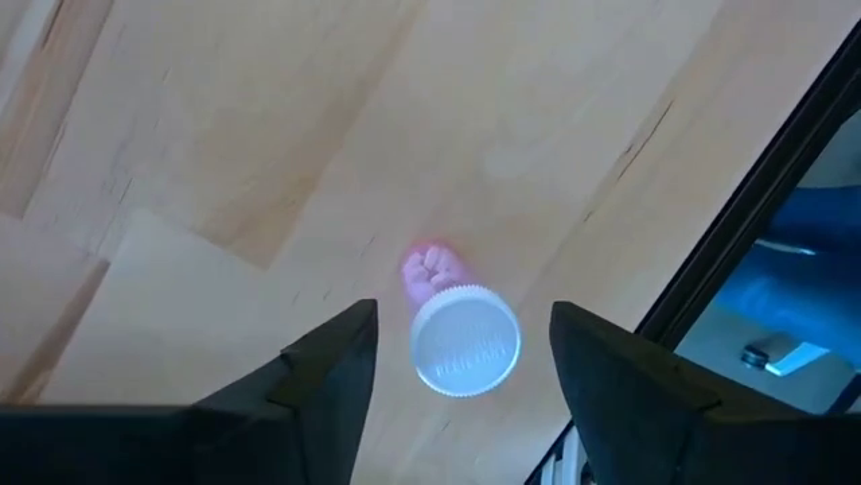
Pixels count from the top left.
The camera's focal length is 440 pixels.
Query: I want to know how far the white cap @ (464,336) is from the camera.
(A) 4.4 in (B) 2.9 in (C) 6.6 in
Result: A
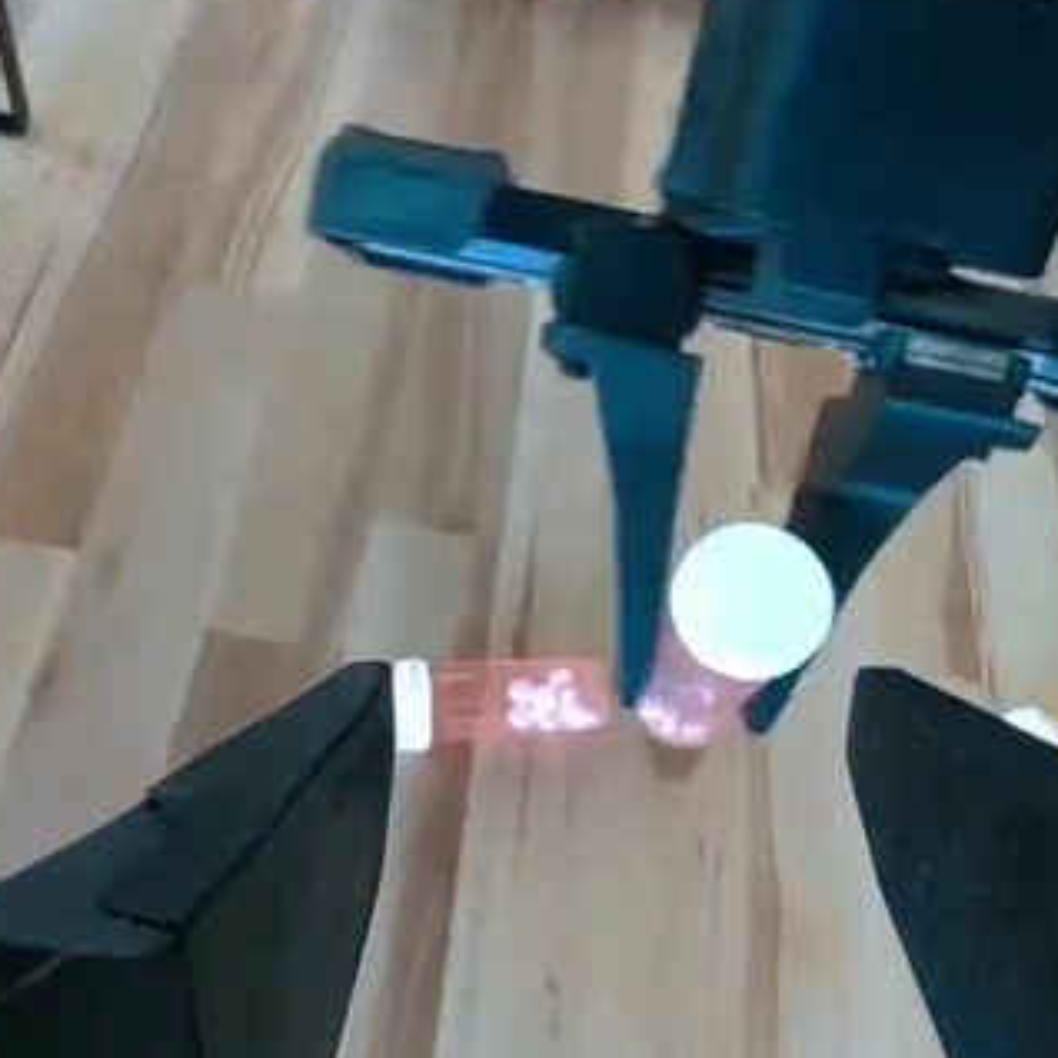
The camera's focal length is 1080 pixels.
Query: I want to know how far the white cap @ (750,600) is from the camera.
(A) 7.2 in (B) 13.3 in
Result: A
